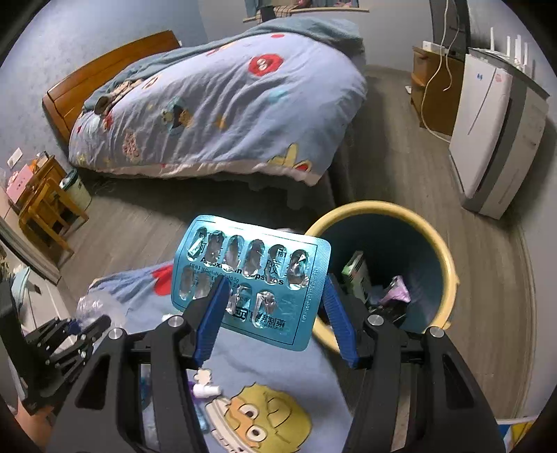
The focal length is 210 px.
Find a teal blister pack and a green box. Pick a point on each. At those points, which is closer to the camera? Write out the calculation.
Teal blister pack: pixel (251, 279), depth ≈ 12.1 cm
Green box: pixel (357, 275), depth ≈ 41.0 cm
Compare the depths: 12.1 < 41.0
Closer to the camera: teal blister pack
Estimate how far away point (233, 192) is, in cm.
84.0
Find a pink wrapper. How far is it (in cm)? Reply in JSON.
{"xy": [397, 291], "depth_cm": 38.8}
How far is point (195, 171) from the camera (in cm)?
56.9
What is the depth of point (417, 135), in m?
0.926
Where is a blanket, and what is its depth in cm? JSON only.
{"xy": [279, 362], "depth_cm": 25.3}
